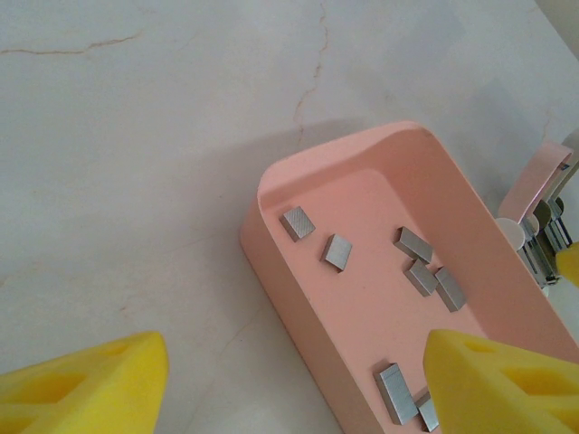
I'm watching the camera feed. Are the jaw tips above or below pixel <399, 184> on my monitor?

Below

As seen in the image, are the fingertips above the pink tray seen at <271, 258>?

No

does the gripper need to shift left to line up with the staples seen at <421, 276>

No

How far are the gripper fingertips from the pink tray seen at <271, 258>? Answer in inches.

~2 in

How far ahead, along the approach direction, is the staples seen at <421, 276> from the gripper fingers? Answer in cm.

~11 cm

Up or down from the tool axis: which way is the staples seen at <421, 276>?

Down

